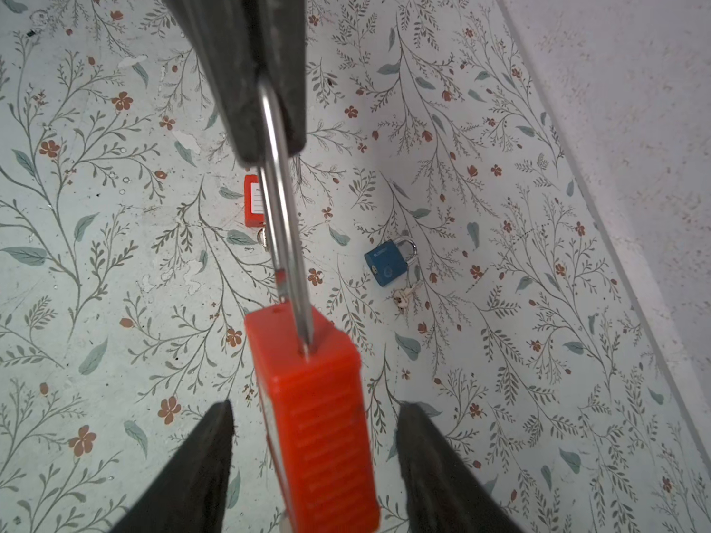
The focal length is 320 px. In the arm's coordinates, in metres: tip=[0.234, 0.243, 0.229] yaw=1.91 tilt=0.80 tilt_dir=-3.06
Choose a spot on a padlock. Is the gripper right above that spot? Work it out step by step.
Padlock: at (387, 262)
Spot straight below the gripper: (313, 420)
Error right in the picture ≈ 0.136 m
Error up in the picture ≈ 0.097 m
Picture right, in the arm's axes = (cos(yaw), sin(yaw)) = (cos(1.91), sin(1.91)) = (-0.333, 0.943)
Picture up, in the arm's axes = (-sin(yaw), cos(yaw)) = (-0.943, -0.333)
Move = error right × picture right + error up × picture up = 0.136 × (-0.333, 0.943) + 0.097 × (-0.943, -0.333) = (-0.137, 0.096) m
Goal = tip + move = (0.234, 0.243) + (-0.137, 0.096) = (0.097, 0.339) m
Length of the move = √((-0.137)² + 0.096²) = 0.167 m
Lined up (within 0.02 m)? 0.167 ≥ 0.02, so no
